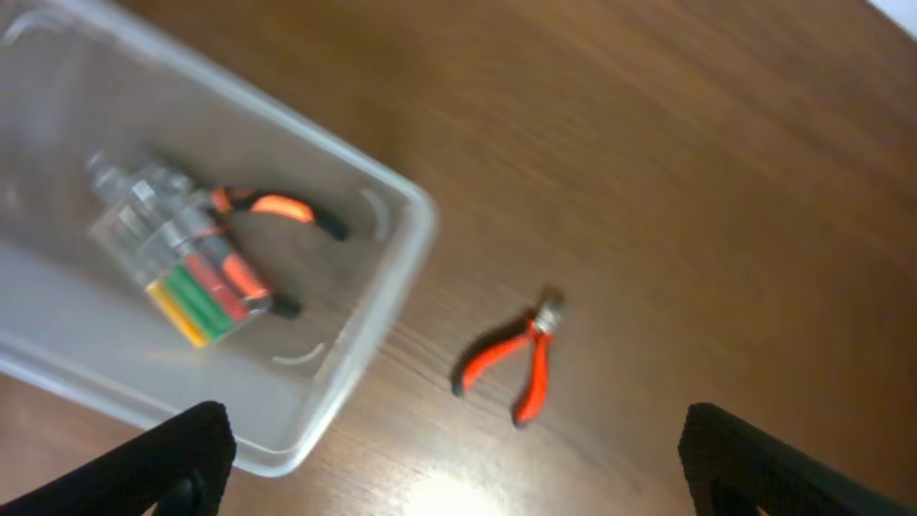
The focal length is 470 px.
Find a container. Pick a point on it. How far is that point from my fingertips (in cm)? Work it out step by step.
Where the fingertips would meet: pixel (453, 427), depth ≈ 9.5 cm
Container: pixel (109, 92), depth ≈ 31.3 cm
Forward = object depth - fingertip depth = 31.3 - 9.5 = 21.8 cm
Right of the fingertips ≈ -23.5 cm
Down from the fingertips ≈ -14.6 cm
Straight-line distance = sqrt(forward^2 + right^2 + down^2) = sqrt(21.8^2 + (-23.5)^2 + (-14.6)^2) = 35.2 cm
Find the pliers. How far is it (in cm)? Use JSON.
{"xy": [536, 334], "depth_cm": 36.5}
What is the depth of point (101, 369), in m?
0.340
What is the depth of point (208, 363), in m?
0.347
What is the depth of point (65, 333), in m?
0.334
